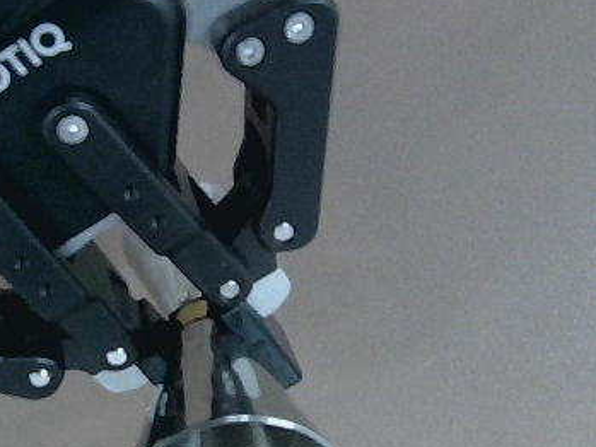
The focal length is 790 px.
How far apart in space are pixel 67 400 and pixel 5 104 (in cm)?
21.3

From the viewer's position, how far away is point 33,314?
0.543 ft

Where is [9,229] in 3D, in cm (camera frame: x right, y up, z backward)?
(-5.0, -0.1, -13.4)

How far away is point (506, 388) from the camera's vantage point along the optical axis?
33.0cm

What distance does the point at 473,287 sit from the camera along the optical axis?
332mm

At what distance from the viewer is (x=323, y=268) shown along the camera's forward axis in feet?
1.071

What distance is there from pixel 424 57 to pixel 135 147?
223 millimetres

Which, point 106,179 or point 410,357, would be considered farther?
point 410,357

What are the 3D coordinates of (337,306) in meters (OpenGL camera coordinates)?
(0.016, -0.034, -0.326)

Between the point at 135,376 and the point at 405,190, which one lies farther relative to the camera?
the point at 405,190

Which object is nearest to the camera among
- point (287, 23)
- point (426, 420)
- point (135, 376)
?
point (287, 23)

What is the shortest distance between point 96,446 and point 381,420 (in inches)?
4.60

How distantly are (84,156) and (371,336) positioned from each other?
0.214 metres

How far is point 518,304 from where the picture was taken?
333 millimetres

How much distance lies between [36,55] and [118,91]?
1.5 cm

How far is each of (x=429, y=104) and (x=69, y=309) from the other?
22.1cm

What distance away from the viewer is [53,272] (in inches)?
5.57

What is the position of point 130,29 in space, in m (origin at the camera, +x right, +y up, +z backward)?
(-0.027, 0.031, -0.127)

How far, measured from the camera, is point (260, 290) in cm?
16.6

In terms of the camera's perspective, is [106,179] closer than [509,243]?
Yes

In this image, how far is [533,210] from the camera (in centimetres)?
33.6

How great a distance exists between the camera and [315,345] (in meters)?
0.324

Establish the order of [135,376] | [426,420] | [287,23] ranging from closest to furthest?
[287,23], [135,376], [426,420]
